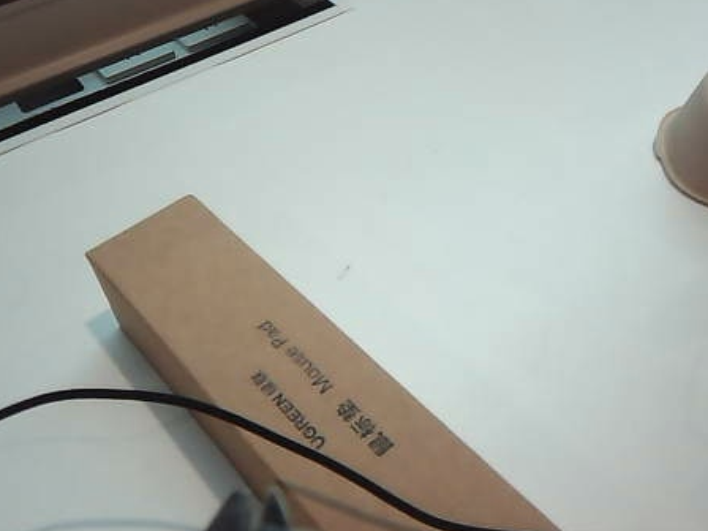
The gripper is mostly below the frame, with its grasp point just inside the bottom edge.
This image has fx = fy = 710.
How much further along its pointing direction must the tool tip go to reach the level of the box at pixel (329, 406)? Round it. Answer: 16 centimetres
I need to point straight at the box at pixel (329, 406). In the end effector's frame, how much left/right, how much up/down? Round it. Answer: right 1 centimetre, then down 13 centimetres
